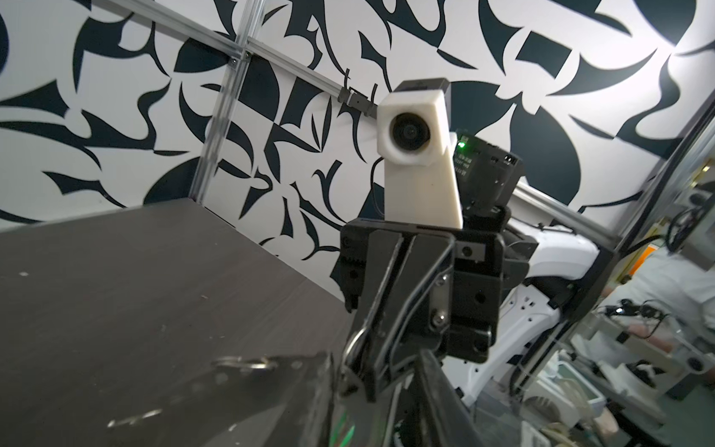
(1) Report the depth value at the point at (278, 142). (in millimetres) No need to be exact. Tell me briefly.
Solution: About 805 millimetres from the camera.
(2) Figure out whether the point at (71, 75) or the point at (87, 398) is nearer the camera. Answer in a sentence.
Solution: The point at (87, 398) is in front.
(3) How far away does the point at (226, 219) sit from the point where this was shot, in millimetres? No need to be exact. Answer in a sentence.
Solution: I'd say 906 millimetres.
